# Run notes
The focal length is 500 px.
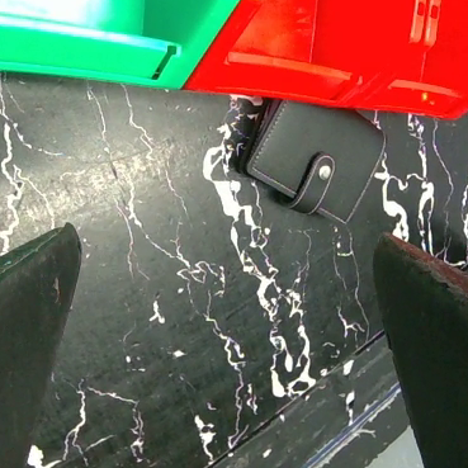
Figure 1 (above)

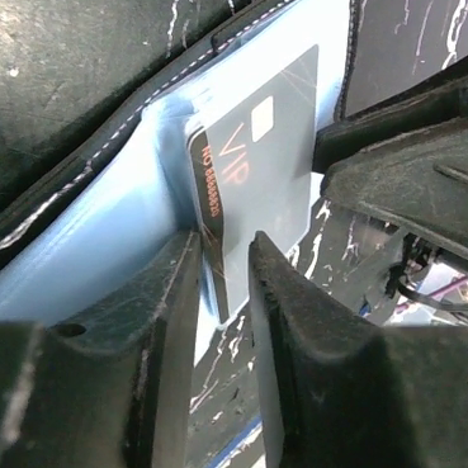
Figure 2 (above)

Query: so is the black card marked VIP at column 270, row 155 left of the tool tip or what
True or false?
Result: false
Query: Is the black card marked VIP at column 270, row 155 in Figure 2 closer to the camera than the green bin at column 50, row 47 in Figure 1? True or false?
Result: true
